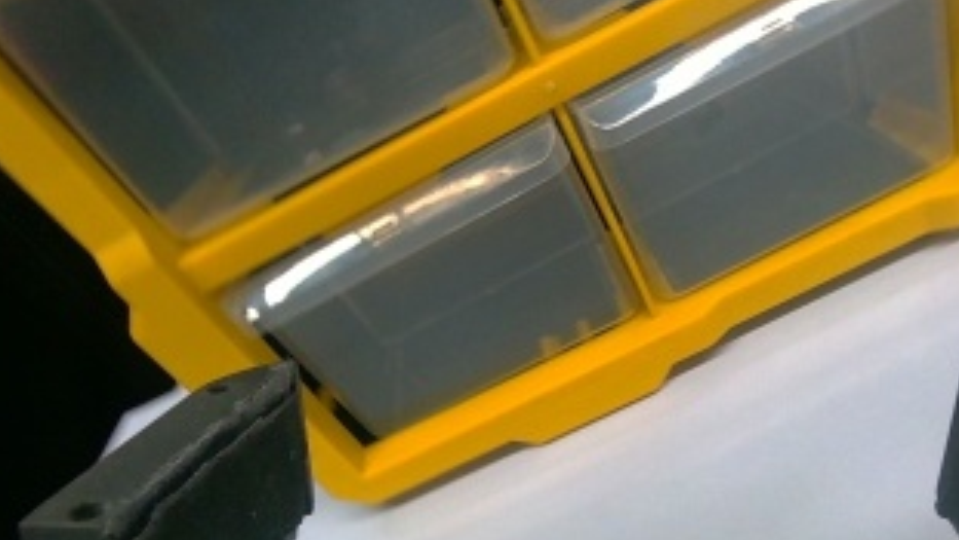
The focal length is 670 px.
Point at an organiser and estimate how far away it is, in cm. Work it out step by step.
Location: (784, 118)
Endpoints: (614, 203), (945, 44)
Apparent size = √((945 - 614)² + (203 - 44)²) = 367 px
True size ≈ 11.3 cm
Depth = focal length × true size / apparent size = 670 × 11.3 / 367 = 20.6 cm
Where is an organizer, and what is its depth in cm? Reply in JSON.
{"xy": [898, 106], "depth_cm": 21.6}
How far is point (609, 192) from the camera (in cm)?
21.3
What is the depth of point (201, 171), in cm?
18.8
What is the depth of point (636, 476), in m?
0.223
